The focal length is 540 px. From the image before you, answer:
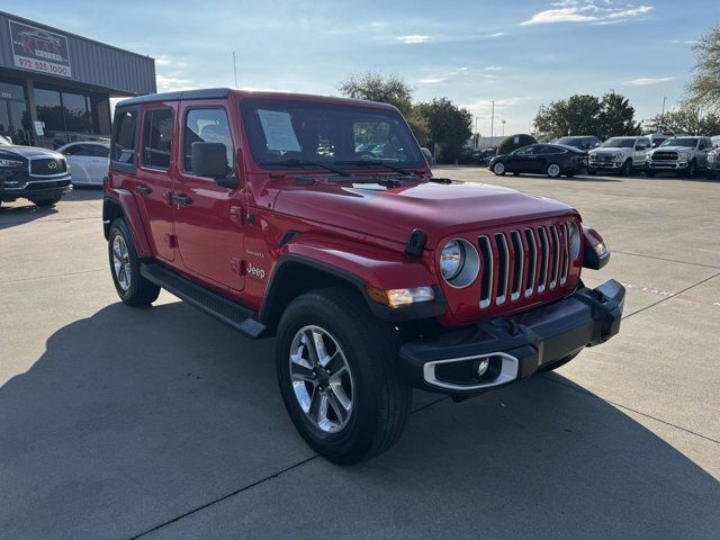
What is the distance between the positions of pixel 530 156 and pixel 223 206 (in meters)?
22.4

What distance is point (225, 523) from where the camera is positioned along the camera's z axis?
7.73 feet

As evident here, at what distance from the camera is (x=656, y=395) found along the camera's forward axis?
11.7ft

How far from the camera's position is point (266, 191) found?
325 centimetres

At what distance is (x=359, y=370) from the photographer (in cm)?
246

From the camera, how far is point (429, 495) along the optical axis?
8.43 feet

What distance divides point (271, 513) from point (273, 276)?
1208 millimetres

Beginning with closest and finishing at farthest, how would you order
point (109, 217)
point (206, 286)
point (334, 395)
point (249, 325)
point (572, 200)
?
point (334, 395) → point (249, 325) → point (206, 286) → point (109, 217) → point (572, 200)

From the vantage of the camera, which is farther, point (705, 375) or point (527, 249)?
point (705, 375)

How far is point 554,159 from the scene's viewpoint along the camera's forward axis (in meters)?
23.2

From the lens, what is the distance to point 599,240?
3.43 meters

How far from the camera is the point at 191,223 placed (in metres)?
3.98

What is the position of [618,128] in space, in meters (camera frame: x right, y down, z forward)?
(24.18, -13.22, 50.91)

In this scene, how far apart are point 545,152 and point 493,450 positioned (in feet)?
74.7

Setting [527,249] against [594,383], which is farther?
[594,383]

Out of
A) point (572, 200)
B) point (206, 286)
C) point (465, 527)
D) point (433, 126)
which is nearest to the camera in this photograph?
point (465, 527)

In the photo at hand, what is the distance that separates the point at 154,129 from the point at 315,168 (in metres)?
1.81

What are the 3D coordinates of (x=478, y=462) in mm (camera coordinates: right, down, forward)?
(619, 1006, 2834)

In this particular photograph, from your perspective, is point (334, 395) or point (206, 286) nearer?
point (334, 395)

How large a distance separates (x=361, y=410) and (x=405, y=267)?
69 centimetres

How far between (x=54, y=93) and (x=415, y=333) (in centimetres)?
2835

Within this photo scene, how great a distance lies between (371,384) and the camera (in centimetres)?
243

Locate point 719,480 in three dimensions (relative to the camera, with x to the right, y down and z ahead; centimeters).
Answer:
(177, 104, 268)
